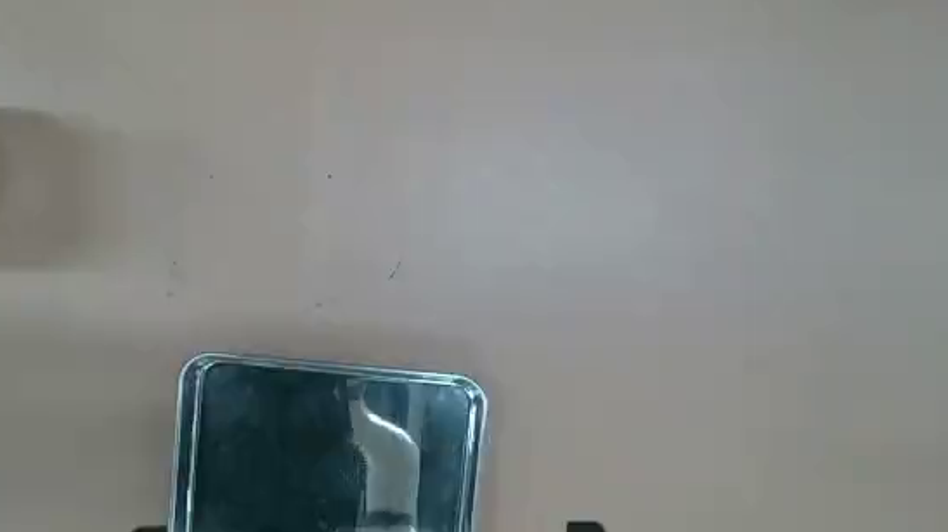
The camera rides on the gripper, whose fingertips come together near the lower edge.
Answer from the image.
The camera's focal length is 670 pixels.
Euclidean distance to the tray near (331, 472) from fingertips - 44.6 centimeters
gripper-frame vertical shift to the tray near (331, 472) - down by 15.1 centimeters
